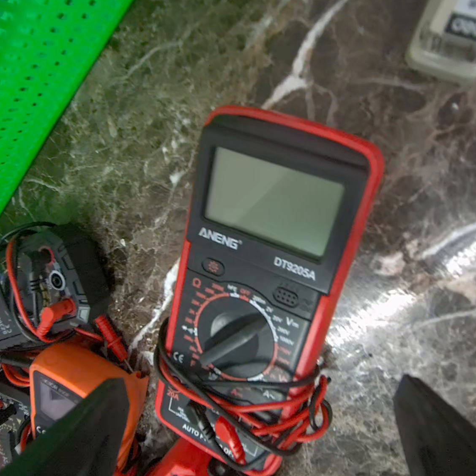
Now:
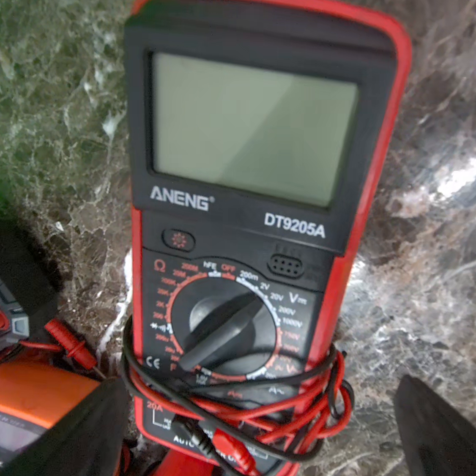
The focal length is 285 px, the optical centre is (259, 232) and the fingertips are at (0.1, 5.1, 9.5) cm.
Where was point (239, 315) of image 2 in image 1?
[248, 328]
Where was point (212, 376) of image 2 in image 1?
[221, 375]
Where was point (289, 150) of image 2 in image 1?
[297, 217]
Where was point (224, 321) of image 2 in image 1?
[236, 331]
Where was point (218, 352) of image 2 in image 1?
[228, 355]
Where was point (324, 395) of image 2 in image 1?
[307, 408]
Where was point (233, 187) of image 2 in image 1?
[256, 236]
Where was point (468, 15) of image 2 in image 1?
[430, 142]
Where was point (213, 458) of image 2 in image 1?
[212, 445]
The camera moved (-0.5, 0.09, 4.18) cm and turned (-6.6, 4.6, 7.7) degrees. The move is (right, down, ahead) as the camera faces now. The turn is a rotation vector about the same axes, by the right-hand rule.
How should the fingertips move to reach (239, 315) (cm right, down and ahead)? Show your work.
In image 1: (248, 328)
Lens distortion: small, but non-square pixels can throw off triangulation
Depth ~ 10.4 cm
Right of the camera ~ -0.7 cm
Down from the camera ~ 2.8 cm
From the fingertips = (right, down, depth) - fingertips = (-0.7, 2.8, 10.4) - (0.1, 5.1, 9.5) = (-0.8, -2.3, 0.9) cm
Is that point where the fingertips would close? no
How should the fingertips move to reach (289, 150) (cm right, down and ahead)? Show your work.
In image 1: (297, 217)
Lens distortion: small, but non-square pixels can throw off triangulation
Depth ~ 8.3 cm
Right of the camera = (x - centre x) * depth / focal length = (289 - 259) * 8.3 / 285 = 0.9 cm
Down from the camera = (y - centre y) * depth / focal length = (150 - 232) * 8.3 / 285 = -2.4 cm
From the fingertips = (right, down, depth) - fingertips = (0.9, -2.4, 8.3) - (0.1, 5.1, 9.5) = (0.8, -7.5, -1.2) cm
Is that point where the fingertips would close? no
